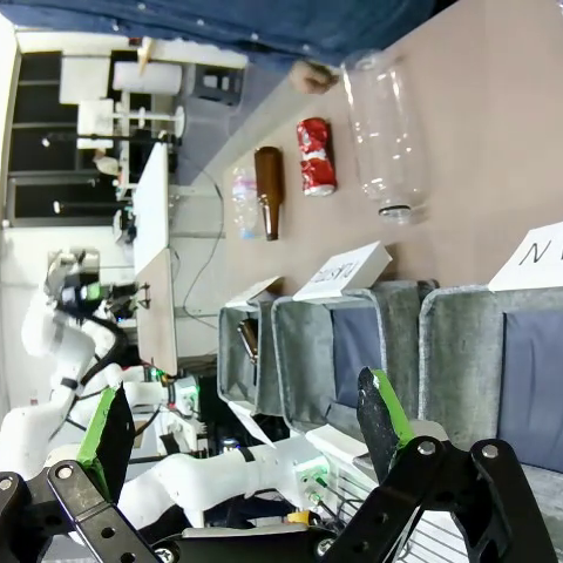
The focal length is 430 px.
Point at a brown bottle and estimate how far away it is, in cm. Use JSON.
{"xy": [269, 163], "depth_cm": 87.6}
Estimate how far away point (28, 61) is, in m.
5.725
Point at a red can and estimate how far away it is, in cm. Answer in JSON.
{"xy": [313, 131], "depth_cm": 69.2}
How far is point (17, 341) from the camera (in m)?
5.144
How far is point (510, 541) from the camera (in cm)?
6.4
